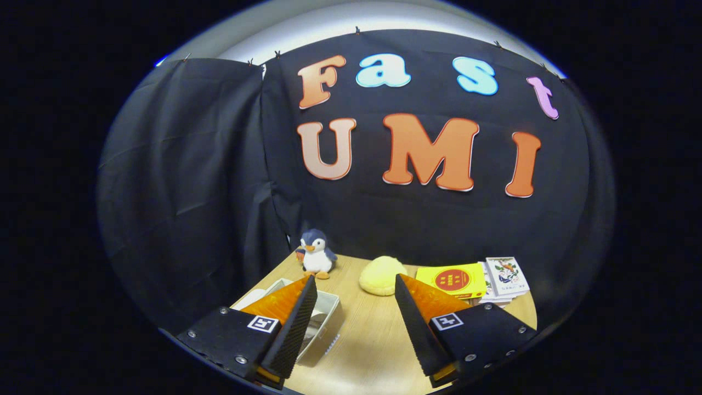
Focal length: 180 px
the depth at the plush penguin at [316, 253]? 64.7 cm
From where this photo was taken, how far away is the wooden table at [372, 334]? 39.9 cm
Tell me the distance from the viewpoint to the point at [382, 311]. 48.9 cm
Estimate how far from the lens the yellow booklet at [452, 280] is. 52.0 cm
